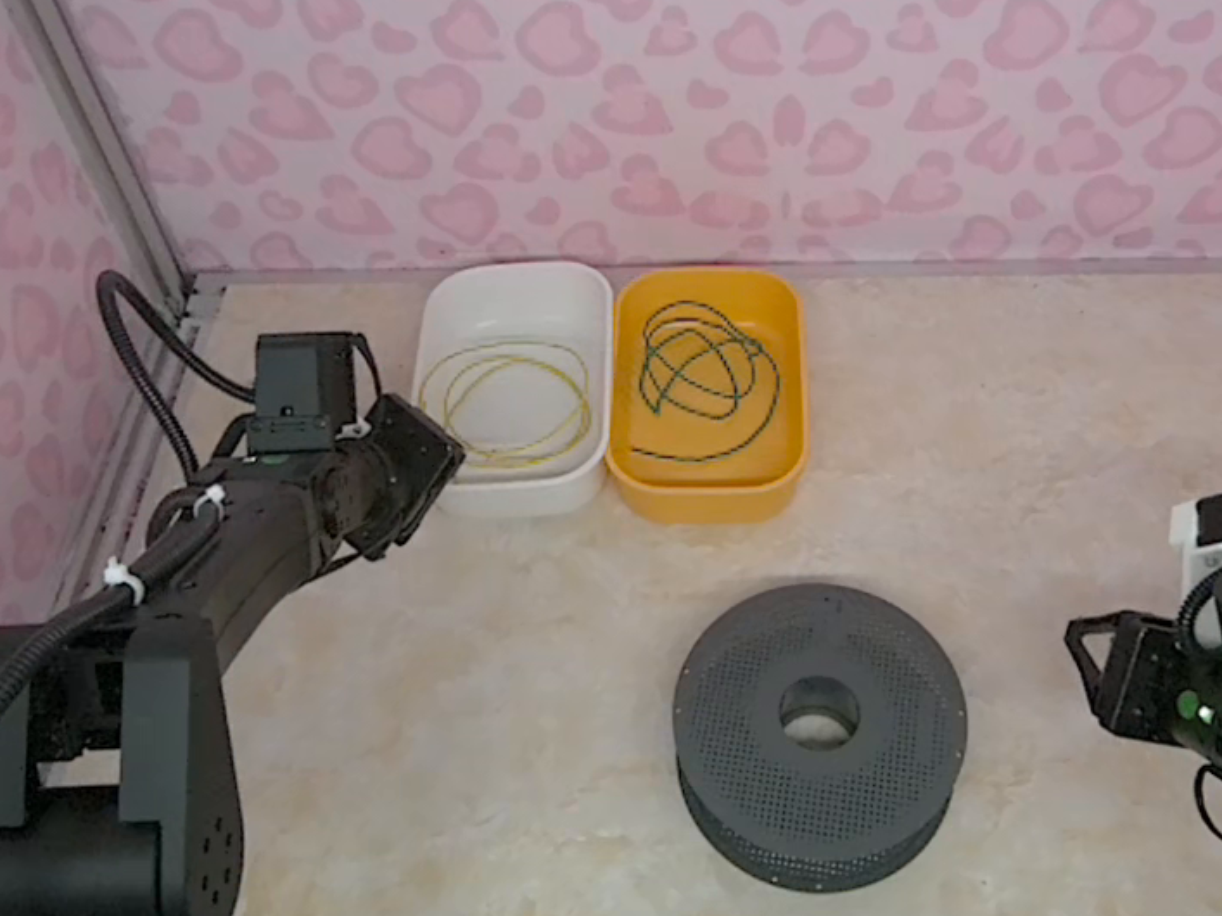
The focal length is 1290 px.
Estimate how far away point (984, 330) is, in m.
1.189
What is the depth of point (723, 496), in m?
1.061
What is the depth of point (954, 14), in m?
1.063
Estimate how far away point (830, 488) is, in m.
1.079
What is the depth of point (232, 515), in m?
0.636
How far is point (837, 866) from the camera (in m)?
0.877
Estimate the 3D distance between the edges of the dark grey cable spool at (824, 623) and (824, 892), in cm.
17.9
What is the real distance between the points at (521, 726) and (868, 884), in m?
0.271
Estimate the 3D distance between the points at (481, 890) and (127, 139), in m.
0.717
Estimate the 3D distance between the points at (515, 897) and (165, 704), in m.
0.444
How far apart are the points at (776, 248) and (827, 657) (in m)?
0.475
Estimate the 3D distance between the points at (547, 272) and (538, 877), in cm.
51.0
